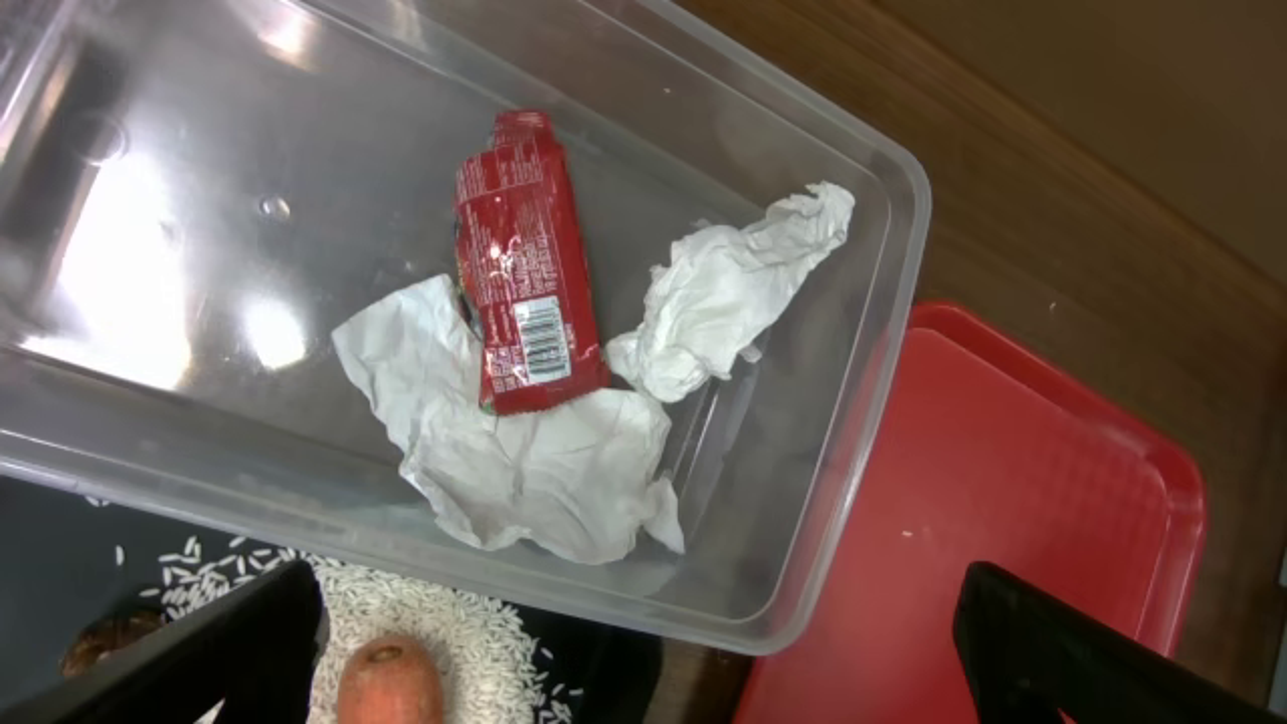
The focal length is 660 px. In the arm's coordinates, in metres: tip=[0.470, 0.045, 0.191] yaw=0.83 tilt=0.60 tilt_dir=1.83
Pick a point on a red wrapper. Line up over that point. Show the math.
Red wrapper: pixel (519, 252)
Spot straight below the gripper: (494, 466)
Error right in the picture: about 0.007 m
Error up in the picture: about 0.081 m
Picture right, in the arm's axes = (cos(yaw), sin(yaw)) = (cos(0.83), sin(0.83)) = (0.675, 0.738)
Picture up, in the arm's axes = (-sin(yaw), cos(yaw)) = (-0.738, 0.675)
Move = error right * picture right + error up * picture up = 0.007 * (0.675, 0.738) + 0.081 * (-0.738, 0.675) = (-0.055, 0.060) m
New position = tip + move = (0.470, 0.045) + (-0.055, 0.060) = (0.415, 0.105) m
Distance to move = sqrt((-0.055)^2 + 0.060^2) = 0.081 m
Lined up before the move (within 0.02 m)? 0.081 >= 0.02, so no
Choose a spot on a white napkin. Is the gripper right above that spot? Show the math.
White napkin: pixel (537, 475)
Spot straight below the gripper: (494, 466)
Error right in the picture: about 0.018 m
Error up in the picture: about -0.005 m
Picture right, in the arm's axes = (cos(yaw), sin(yaw)) = (cos(0.83), sin(0.83)) = (0.675, 0.738)
Picture up, in the arm's axes = (-sin(yaw), cos(yaw)) = (-0.738, 0.675)
Move = error right * picture right + error up * picture up = 0.018 * (0.675, 0.738) + (-0.005) * (-0.738, 0.675) = (0.016, 0.010) m
New position = tip + move = (0.470, 0.045) + (0.016, 0.010) = (0.486, 0.055) m
Distance to move = sqrt(0.016^2 + 0.010^2) = 0.019 m
Lined up (within 0.02 m)? 0.019 < 0.02, so yes
